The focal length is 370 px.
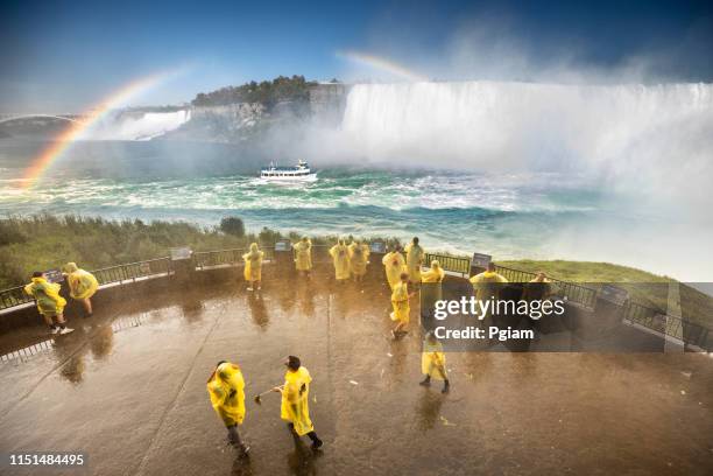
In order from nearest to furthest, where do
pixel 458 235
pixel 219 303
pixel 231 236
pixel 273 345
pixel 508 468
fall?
pixel 508 468, pixel 273 345, pixel 219 303, pixel 231 236, pixel 458 235

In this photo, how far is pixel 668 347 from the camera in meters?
7.69

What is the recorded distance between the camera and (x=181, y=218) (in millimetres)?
39312

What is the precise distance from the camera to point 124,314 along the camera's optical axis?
9758 millimetres

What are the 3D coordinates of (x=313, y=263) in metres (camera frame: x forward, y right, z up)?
(13.38, -1.54, -0.91)

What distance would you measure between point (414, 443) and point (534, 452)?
175cm

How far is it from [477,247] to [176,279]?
24247mm

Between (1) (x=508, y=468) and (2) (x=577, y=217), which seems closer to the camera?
(1) (x=508, y=468)

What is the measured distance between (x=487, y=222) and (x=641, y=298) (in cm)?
2312

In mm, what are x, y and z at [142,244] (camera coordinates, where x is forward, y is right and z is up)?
(19812, -11472, -344)

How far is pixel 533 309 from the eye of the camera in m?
8.78

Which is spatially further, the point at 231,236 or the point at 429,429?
the point at 231,236

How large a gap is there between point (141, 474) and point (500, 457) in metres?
5.07

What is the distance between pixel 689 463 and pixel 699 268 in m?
28.7

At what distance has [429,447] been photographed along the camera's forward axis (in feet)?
18.1

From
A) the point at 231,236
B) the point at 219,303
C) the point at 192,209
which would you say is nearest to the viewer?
the point at 219,303

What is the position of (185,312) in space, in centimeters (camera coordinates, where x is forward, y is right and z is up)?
(992, -459, -199)

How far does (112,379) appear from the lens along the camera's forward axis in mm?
7191

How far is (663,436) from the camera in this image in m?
5.68

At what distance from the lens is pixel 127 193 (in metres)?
58.1

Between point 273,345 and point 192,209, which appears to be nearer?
point 273,345

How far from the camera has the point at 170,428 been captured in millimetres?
5922

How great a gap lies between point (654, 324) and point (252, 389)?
28.7 feet
